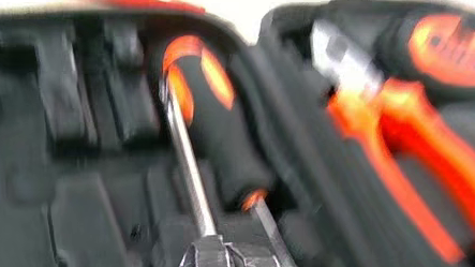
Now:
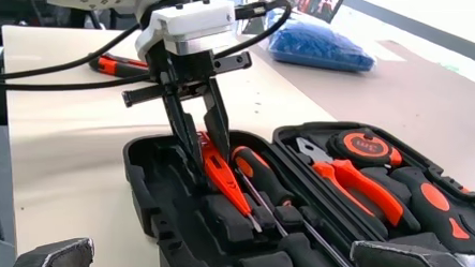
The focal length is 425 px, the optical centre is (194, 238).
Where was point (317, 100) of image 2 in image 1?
out of view
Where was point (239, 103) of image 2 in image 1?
out of view
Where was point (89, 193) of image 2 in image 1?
out of view
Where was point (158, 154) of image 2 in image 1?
[3, 57]
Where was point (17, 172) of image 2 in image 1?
out of view
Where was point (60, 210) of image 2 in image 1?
out of view
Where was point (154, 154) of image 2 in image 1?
out of view
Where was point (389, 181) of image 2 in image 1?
out of view
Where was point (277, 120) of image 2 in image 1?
out of view
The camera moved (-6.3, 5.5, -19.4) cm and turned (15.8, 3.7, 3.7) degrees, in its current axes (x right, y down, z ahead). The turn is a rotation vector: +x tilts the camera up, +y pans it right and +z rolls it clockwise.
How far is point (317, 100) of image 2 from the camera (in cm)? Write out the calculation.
Match in image 1: out of view, so can't triangulate
Depth ≈ 58.5 cm
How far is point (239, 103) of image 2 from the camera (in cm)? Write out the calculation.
Match in image 1: out of view, so can't triangulate
Depth ≈ 53.8 cm
